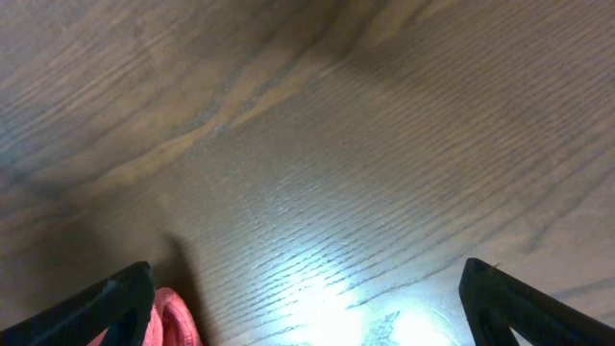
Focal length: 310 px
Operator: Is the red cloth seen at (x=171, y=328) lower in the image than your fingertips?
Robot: Yes.
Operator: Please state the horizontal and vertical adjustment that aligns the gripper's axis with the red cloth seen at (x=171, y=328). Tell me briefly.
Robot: Move 4.2 in to the left and 5.7 in down.
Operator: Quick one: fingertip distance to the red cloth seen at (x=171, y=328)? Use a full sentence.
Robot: Right now, the red cloth is 8.0 in from the gripper tips.
